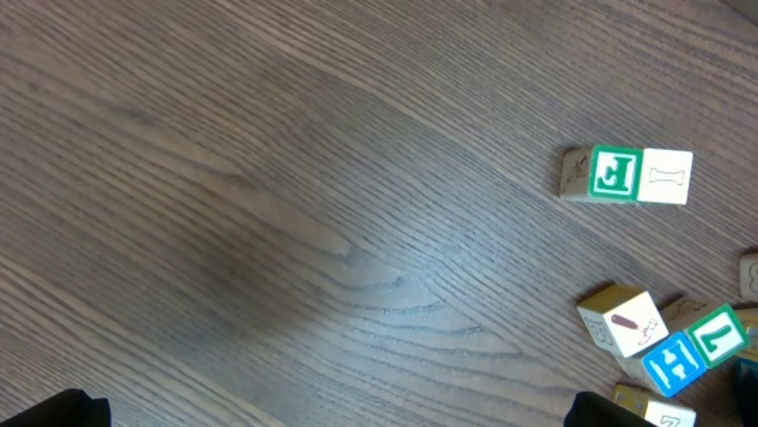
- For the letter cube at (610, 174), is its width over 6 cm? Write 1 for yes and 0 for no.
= 0
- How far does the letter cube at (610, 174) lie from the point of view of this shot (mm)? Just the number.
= 263
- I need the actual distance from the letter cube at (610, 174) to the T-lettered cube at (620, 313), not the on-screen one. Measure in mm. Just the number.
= 82
